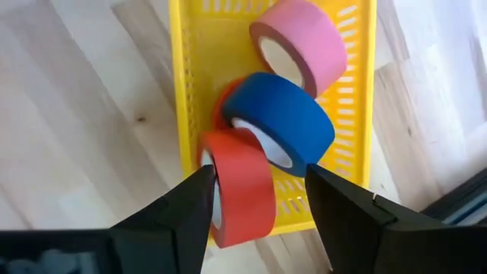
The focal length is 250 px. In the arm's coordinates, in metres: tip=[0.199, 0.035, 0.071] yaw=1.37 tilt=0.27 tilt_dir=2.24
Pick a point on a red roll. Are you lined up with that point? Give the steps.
Red roll: at (240, 191)
Going straight down, the gripper lands at: (266, 178)
Error right in the picture ~ -0.012 m
Error up in the picture ~ -0.005 m
Picture right, in the arm's axes = (cos(yaw), sin(yaw)) = (cos(1.37), sin(1.37)) = (0.199, 0.980)
Picture up, in the arm's axes = (-sin(yaw), cos(yaw)) = (-0.980, 0.199)
Move = error right * picture right + error up * picture up = -0.012 * (0.199, 0.980) + (-0.005) * (-0.980, 0.199) = (0.003, -0.013) m
Goal = tip + move = (0.199, 0.035) + (0.003, -0.013) = (0.202, 0.022) m
Distance to move = sqrt(0.003**2 + (-0.013)**2) = 0.013 m
Lined up (within 0.02 m)? 0.013 < 0.02, so yes
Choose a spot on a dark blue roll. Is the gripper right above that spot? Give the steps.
Dark blue roll: at (285, 114)
Going straight down, the gripper lands at: (266, 178)
Error right in the picture ~ 0.010 m
Error up in the picture ~ 0.027 m
Picture right, in the arm's axes = (cos(yaw), sin(yaw)) = (cos(1.37), sin(1.37)) = (0.199, 0.980)
Picture up, in the arm's axes = (-sin(yaw), cos(yaw)) = (-0.980, 0.199)
Move = error right * picture right + error up * picture up = 0.010 * (0.199, 0.980) + 0.027 * (-0.980, 0.199) = (-0.024, 0.015) m
Goal = tip + move = (0.199, 0.035) + (-0.024, 0.015) = (0.175, 0.050) m
Distance to move = sqrt((-0.024)**2 + 0.015**2) = 0.028 m
Lined up (within 0.02 m)? 0.028 >= 0.02, so no
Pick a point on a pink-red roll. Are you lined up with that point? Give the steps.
Pink-red roll: at (304, 41)
Going straight down, the gripper lands at: (266, 178)
Error right in the picture ~ 0.022 m
Error up in the picture ~ 0.062 m
Picture right, in the arm's axes = (cos(yaw), sin(yaw)) = (cos(1.37), sin(1.37)) = (0.199, 0.980)
Picture up, in the arm's axes = (-sin(yaw), cos(yaw)) = (-0.980, 0.199)
Move = error right * picture right + error up * picture up = 0.022 * (0.199, 0.980) + 0.062 * (-0.980, 0.199) = (-0.056, 0.034) m
Goal = tip + move = (0.199, 0.035) + (-0.056, 0.034) = (0.143, 0.069) m
Distance to move = sqrt((-0.056)**2 + 0.034**2) = 0.066 m
Lined up (within 0.02 m)? 0.066 >= 0.02, so no
